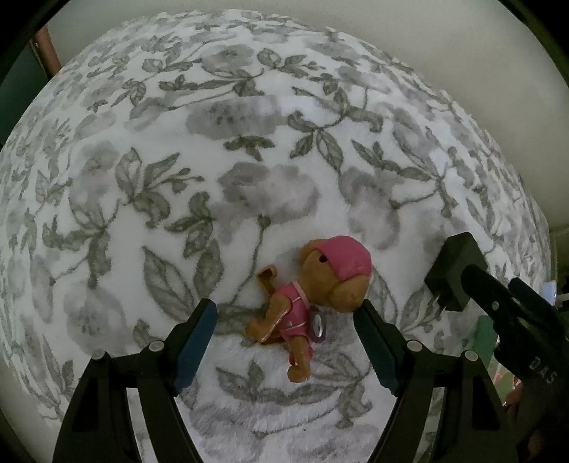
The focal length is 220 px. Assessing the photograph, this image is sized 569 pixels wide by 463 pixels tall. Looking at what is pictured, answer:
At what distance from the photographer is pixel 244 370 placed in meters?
0.114

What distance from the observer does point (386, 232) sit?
5.62 inches

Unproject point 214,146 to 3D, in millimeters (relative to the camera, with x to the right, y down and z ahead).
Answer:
(-49, -70, 139)

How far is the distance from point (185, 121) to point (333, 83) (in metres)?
0.145

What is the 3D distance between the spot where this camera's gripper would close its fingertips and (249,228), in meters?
0.049

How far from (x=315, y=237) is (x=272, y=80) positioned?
153mm

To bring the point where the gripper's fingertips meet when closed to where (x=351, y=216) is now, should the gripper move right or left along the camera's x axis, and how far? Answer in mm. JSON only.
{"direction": "right", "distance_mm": 46}

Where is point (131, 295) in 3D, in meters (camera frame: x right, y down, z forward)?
(-0.097, 0.032, 0.112)

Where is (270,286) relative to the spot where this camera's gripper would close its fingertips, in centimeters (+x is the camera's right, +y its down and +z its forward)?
(-0.7, -1.1, -0.9)

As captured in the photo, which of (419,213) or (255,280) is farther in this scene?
(419,213)

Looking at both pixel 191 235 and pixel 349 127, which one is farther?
pixel 349 127

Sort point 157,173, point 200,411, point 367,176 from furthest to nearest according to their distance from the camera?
point 367,176 > point 157,173 > point 200,411

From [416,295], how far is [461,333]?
0.249 ft

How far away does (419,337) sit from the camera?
0.431 feet

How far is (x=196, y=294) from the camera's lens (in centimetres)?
11.9

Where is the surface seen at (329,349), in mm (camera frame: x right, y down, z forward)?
(28, 64, 122)

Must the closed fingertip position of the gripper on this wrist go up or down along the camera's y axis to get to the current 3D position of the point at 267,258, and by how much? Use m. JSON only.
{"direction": "up", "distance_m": 0.027}

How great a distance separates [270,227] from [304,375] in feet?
0.287

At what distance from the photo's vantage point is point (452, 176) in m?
0.165

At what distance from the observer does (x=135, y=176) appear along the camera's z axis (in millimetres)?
127

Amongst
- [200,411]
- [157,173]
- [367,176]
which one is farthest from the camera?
[367,176]

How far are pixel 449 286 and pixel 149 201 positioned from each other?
0.212m

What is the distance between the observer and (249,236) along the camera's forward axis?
0.427 ft

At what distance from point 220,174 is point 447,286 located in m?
0.173

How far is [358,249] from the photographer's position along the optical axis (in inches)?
4.13

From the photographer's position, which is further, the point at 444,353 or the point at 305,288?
the point at 444,353

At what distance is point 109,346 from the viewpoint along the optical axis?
102mm
